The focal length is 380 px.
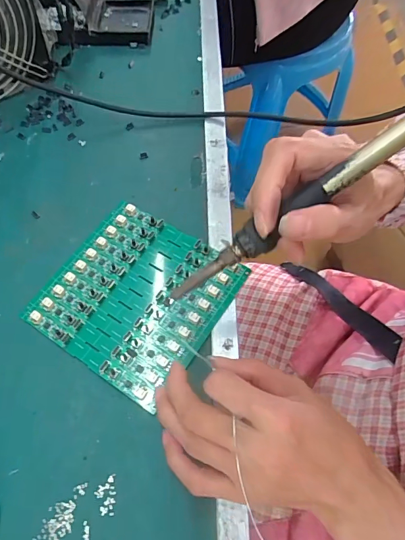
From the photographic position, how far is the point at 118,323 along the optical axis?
0.29 metres

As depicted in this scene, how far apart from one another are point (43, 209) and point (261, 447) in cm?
27.2

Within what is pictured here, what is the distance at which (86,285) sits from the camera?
0.30 meters

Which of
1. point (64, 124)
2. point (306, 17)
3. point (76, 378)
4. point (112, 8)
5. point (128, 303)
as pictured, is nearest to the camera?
point (76, 378)

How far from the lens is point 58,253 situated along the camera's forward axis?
12.50 inches

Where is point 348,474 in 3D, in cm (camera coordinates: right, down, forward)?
(8.2, 12.2, 22.8)

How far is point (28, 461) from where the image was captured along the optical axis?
0.771ft

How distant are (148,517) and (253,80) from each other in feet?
3.56

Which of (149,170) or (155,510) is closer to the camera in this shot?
(155,510)

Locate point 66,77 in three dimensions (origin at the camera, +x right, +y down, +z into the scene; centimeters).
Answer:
(-15.9, -21.5, 42.2)

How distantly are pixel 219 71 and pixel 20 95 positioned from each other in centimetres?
22.4

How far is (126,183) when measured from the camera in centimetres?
35.9

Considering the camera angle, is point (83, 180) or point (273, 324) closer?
point (83, 180)

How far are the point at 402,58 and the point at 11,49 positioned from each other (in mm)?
1824

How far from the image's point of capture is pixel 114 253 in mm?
319

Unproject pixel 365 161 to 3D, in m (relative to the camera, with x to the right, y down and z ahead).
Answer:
(0.082, -0.056, 0.221)

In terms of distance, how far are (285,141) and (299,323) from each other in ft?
1.06

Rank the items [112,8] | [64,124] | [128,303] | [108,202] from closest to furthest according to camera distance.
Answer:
[128,303] < [108,202] < [64,124] < [112,8]

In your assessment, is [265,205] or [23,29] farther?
[23,29]

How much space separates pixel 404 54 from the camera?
5.864 ft

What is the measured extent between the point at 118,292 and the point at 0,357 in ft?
0.35

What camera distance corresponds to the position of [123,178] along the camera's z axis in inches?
14.25

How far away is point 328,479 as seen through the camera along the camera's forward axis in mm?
223
